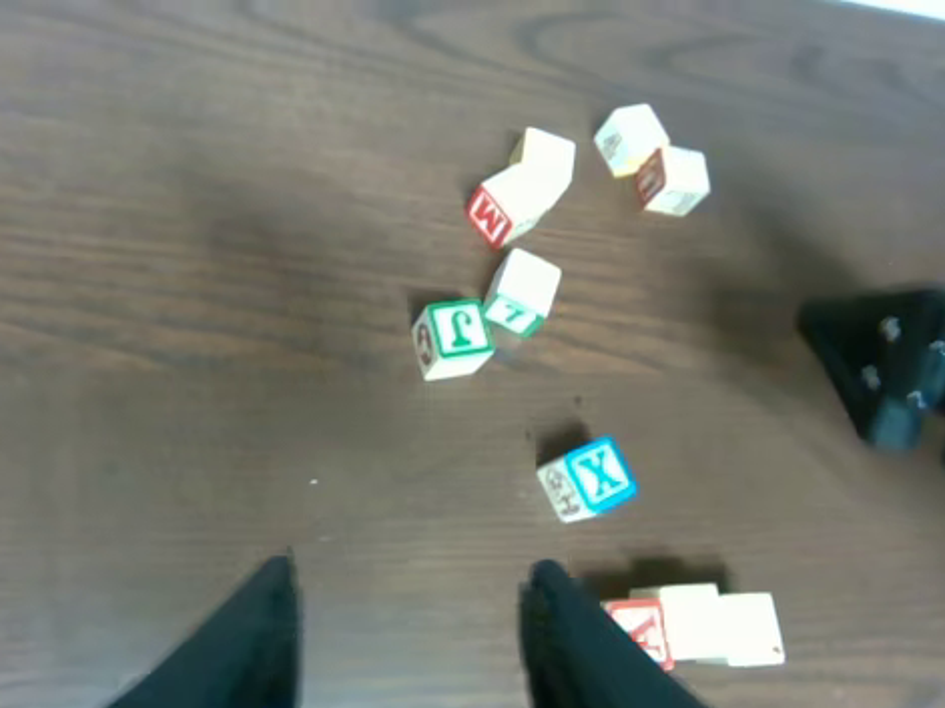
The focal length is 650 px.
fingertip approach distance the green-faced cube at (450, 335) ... 0.222 meters.
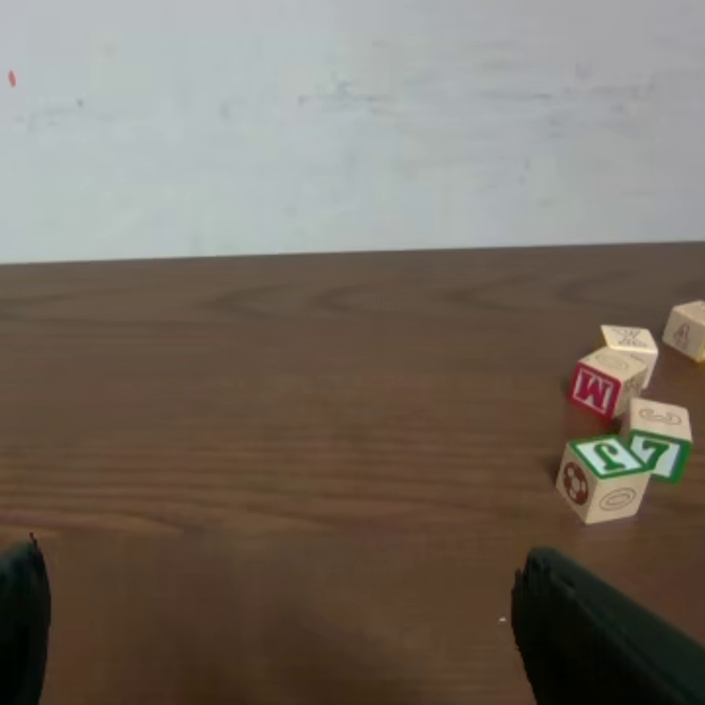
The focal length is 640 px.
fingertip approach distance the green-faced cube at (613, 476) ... 0.176 meters.
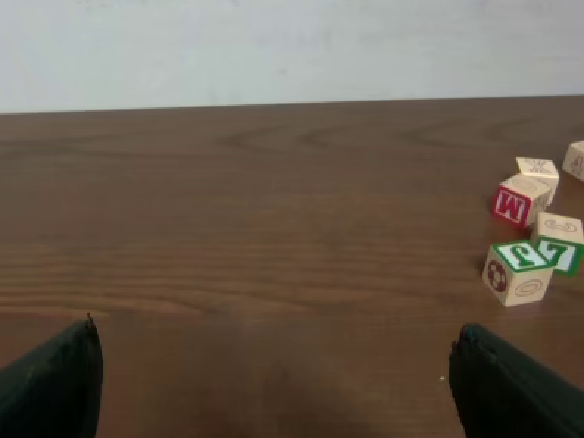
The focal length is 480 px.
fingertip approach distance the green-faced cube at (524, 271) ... 0.175 meters.
